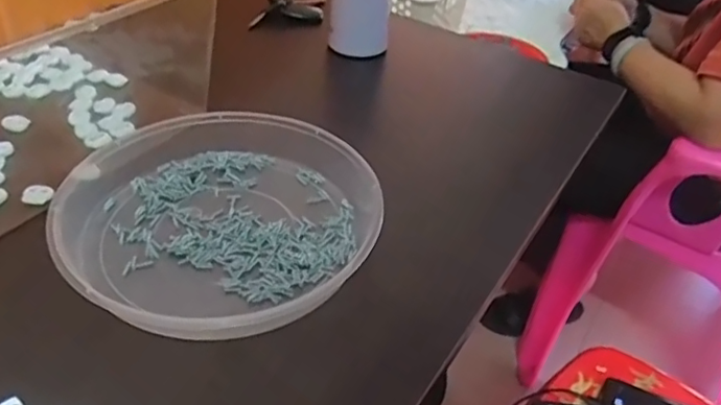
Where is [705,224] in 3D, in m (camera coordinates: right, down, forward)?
(0.572, 0.037, 1.008)

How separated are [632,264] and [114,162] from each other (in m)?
1.266

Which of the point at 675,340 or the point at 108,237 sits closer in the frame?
the point at 108,237

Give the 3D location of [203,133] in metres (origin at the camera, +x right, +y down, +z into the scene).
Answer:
(-0.148, -0.066, 0.574)

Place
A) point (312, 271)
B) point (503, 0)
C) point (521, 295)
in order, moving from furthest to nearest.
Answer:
point (521, 295) > point (503, 0) > point (312, 271)

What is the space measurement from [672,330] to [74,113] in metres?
1.511

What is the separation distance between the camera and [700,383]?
1632 mm

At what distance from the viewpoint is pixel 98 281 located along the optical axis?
0.422 meters

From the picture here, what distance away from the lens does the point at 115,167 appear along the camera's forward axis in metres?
0.534

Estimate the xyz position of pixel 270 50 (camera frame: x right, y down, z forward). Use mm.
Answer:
(-121, -203, 814)

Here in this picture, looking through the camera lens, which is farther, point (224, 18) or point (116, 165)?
point (224, 18)

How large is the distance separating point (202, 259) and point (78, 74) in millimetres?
317

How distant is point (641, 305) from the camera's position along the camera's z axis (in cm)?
152.0

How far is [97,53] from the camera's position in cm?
69.2

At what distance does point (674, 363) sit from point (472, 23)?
1095 mm

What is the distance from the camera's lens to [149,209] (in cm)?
48.8

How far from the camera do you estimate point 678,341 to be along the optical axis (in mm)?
1581

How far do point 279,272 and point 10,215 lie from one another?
21.5 cm

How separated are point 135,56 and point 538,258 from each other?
892mm

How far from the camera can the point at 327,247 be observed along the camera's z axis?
18.37 inches

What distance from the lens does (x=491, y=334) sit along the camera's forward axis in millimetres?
1355

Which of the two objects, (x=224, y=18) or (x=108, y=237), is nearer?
(x=108, y=237)

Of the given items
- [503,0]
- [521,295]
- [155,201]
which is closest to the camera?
[155,201]
